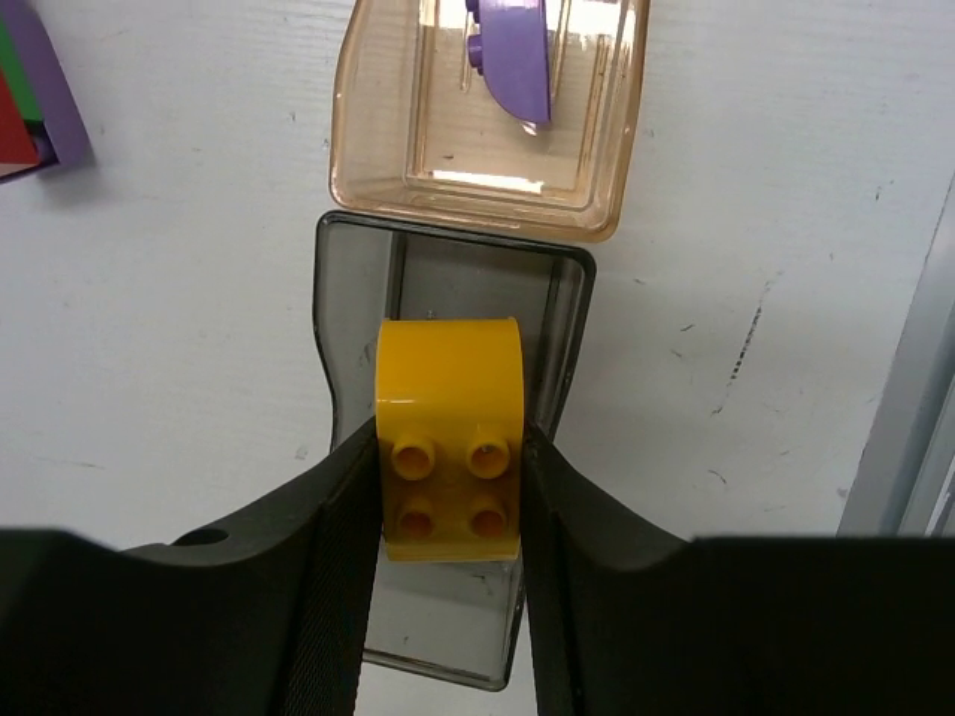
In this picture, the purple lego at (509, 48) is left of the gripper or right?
Right, as far as I can tell.
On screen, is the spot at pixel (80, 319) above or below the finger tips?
The spot at pixel (80, 319) appears above the finger tips in the image.
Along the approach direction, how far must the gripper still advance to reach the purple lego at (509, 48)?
10 centimeters from the fingertips.
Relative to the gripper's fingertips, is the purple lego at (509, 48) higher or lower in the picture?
In the picture, the purple lego at (509, 48) appears higher than the gripper's fingertips.
